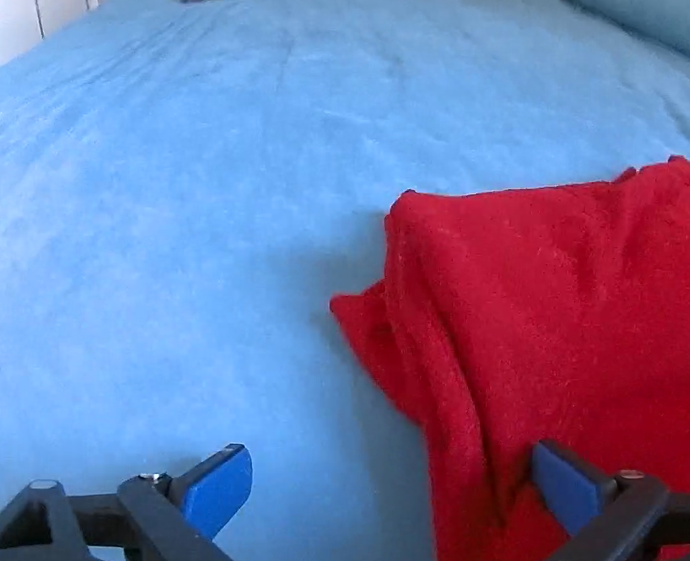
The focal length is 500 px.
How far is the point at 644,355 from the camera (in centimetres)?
15.8

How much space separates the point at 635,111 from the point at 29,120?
61.7 cm

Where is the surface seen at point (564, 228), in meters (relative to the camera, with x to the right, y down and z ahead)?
(0.096, -0.025, 0.207)

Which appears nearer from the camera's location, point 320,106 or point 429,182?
point 429,182

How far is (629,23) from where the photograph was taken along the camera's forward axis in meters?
0.710

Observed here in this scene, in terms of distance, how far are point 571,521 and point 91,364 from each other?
186mm

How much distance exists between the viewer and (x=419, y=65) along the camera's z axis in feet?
1.580

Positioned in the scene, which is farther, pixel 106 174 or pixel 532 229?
pixel 106 174

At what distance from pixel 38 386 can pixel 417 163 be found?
0.246m

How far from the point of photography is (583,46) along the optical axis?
22.94 inches

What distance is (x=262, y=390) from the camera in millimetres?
178

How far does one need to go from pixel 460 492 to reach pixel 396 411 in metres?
0.044

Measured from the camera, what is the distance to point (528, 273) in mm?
187

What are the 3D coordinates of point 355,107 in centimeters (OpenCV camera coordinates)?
(0.7, -13.9, 38.5)

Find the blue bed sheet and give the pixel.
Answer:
(125, 172)

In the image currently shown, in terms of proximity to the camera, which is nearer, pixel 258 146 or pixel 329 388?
pixel 329 388

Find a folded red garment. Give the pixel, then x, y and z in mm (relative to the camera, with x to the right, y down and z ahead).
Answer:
(610,328), at (98, 16, 168)

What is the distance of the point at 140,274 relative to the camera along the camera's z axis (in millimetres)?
233

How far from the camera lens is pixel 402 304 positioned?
0.611 ft
